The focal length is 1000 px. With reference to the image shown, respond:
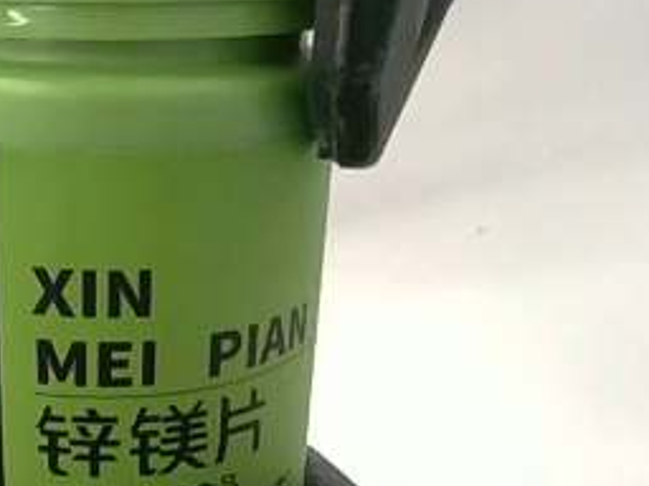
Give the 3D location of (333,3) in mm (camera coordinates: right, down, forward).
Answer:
(0, -20, 88)

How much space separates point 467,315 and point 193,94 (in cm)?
47.9

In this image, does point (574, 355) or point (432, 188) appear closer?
point (574, 355)

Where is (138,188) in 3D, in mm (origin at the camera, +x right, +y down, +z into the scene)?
(-16, -5, 85)

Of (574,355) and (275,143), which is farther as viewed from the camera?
(574,355)

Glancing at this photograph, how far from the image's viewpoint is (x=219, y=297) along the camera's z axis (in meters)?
0.093

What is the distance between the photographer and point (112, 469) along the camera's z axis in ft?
0.307

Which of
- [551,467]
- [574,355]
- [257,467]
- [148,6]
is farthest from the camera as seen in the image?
[574,355]

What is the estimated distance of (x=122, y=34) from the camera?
8.2 cm

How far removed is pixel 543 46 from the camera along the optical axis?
2.188 feet

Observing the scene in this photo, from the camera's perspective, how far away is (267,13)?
89 mm

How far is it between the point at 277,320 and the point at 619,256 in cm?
48.4

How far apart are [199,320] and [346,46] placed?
0.090ft

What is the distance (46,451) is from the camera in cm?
9.2

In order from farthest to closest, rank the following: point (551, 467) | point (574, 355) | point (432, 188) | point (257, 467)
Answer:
point (432, 188) → point (574, 355) → point (551, 467) → point (257, 467)

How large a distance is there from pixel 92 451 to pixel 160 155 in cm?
3.0

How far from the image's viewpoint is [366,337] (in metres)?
0.557

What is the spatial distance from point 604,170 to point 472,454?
0.189m

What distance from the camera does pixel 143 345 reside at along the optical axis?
9.0 centimetres

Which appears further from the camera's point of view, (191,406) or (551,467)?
(551,467)

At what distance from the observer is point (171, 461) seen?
9.5cm

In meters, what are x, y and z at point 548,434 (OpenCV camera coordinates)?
(0.107, 0.094, 0.502)

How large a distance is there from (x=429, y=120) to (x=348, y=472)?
0.242 m
